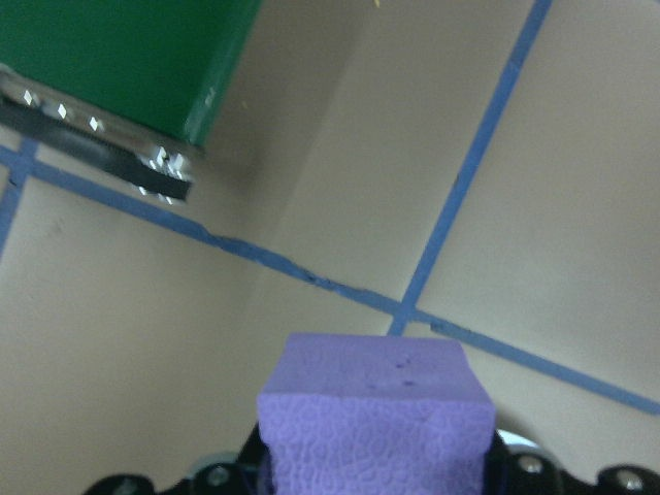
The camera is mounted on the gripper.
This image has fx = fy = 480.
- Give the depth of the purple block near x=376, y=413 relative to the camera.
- Looks like 119 mm.
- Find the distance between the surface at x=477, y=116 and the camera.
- I'd say 271 mm.
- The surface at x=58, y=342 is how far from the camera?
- Depth: 274 mm.
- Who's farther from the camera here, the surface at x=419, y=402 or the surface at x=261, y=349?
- Probably the surface at x=261, y=349.
